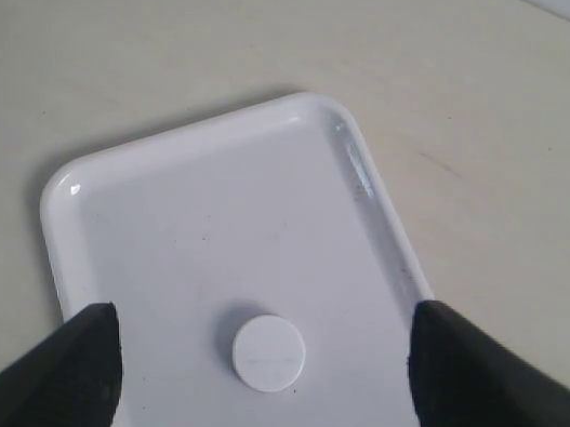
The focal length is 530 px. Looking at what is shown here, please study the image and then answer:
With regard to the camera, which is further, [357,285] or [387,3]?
[387,3]

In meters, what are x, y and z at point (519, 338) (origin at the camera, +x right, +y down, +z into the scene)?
(0.135, 0.072, 0.320)

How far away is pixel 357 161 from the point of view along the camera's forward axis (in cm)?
33.5

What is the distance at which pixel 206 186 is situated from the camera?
326mm

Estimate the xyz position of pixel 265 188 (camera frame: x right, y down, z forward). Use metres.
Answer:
(-0.012, -0.015, 0.329)

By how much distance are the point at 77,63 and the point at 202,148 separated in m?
0.103

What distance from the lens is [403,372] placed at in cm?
30.8

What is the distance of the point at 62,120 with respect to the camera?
1.083ft

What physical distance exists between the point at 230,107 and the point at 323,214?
0.092 metres

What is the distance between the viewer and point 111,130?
332mm

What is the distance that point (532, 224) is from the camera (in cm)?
33.9

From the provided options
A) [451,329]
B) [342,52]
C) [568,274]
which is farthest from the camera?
[342,52]

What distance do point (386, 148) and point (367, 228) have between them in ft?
0.183

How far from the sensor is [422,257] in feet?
1.070

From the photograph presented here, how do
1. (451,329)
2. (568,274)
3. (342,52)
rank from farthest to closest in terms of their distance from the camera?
(342,52) → (568,274) → (451,329)

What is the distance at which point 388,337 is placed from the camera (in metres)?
0.312

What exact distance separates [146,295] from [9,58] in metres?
0.181

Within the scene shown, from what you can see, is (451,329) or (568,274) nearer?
(451,329)

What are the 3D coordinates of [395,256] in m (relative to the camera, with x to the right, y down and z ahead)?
(0.065, 0.026, 0.322)

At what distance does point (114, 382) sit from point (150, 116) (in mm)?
248

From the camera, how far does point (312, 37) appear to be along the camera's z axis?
1.187ft

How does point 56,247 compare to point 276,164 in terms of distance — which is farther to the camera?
point 276,164

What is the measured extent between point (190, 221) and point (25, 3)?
7.47 inches
